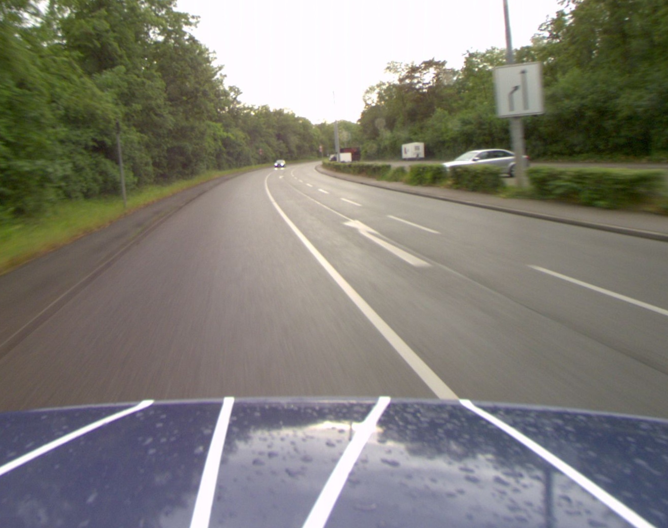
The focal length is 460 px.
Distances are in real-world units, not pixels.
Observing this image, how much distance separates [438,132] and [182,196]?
53.8 meters

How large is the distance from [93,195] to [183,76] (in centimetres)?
1381

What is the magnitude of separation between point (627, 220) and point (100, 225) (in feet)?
38.7

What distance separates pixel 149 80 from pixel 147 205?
11642 millimetres

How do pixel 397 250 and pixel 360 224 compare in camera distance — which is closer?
pixel 397 250

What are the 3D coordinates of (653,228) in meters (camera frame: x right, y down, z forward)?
(5.83, -0.82, 10.38)

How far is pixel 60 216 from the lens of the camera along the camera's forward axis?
517 inches

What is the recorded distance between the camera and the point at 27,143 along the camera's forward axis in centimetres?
1051

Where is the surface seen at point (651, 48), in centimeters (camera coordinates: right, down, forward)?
(2244, -1586, 3691)

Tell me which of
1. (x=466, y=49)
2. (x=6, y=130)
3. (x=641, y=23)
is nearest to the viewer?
(x=6, y=130)

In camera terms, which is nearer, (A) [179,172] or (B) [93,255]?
(B) [93,255]

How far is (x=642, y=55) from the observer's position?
36666 mm

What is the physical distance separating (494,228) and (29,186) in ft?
37.0

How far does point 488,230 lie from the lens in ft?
36.1

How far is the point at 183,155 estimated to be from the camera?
35198mm

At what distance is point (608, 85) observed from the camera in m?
35.9

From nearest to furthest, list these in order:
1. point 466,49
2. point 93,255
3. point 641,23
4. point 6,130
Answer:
point 93,255
point 6,130
point 641,23
point 466,49

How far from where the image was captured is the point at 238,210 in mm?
15300

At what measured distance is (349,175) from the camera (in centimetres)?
3693

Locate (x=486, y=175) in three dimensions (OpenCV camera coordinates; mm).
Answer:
(4924, -3075, 16793)

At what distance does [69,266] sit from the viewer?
22.4 feet

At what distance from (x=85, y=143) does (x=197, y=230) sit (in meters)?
9.60

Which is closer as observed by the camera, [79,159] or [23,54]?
[23,54]
